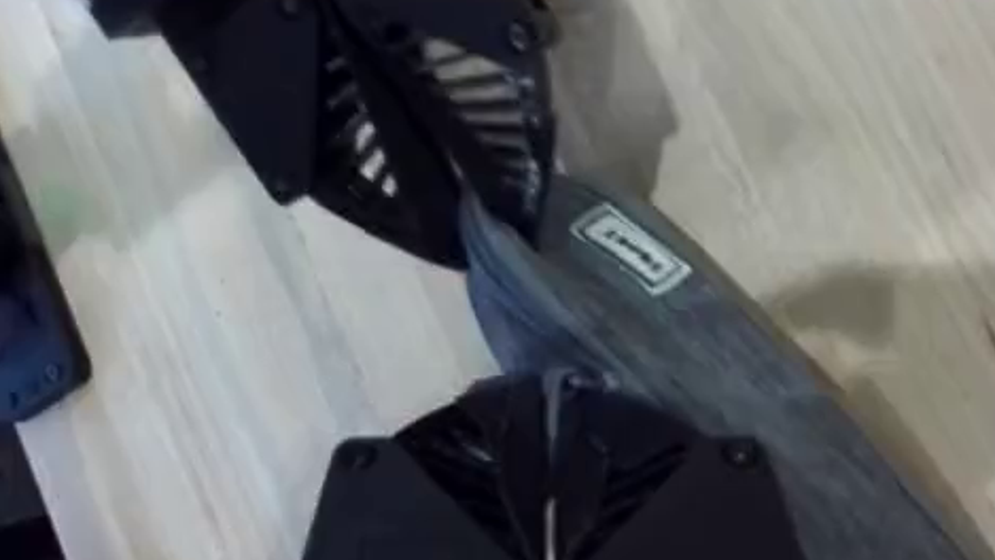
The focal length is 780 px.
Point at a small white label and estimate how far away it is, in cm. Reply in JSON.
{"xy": [603, 230], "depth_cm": 24.9}
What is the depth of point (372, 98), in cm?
20.1
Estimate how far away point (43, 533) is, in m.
1.36
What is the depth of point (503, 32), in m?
0.18
